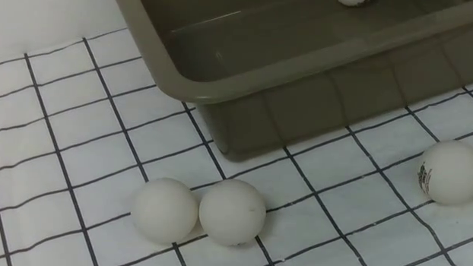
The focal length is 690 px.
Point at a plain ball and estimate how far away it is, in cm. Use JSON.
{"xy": [450, 171], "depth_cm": 42.0}
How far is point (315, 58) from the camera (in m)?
0.40
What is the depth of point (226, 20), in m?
0.57
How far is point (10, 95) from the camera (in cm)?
53.4
